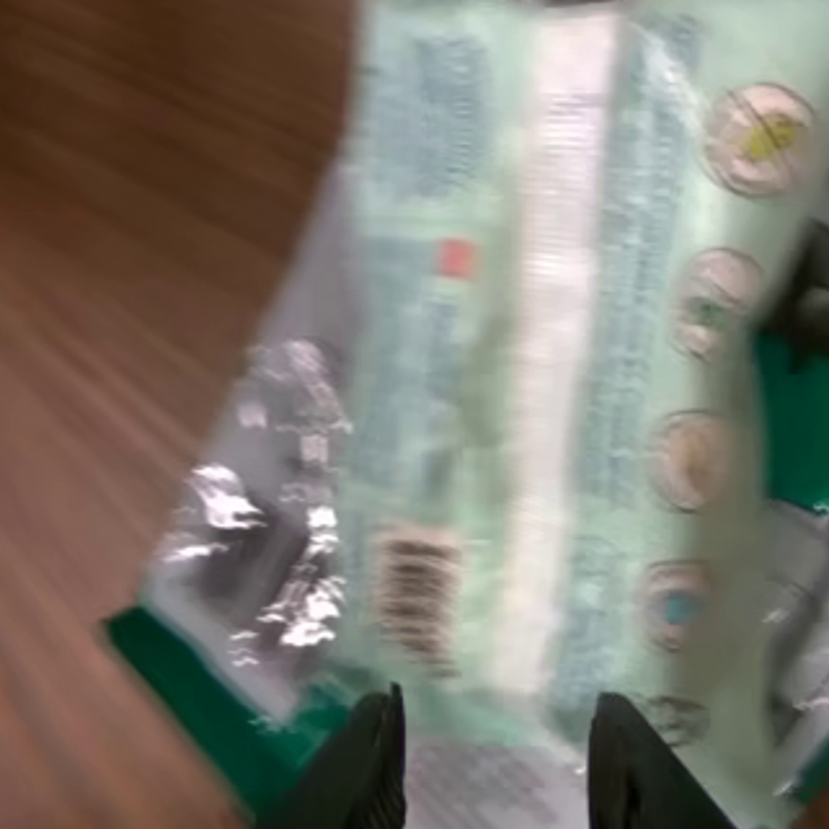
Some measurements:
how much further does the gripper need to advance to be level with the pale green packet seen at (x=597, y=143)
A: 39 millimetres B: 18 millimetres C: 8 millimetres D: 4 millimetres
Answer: A
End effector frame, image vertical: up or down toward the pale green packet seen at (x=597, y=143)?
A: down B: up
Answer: B
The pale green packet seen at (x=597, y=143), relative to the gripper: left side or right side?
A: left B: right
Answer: B
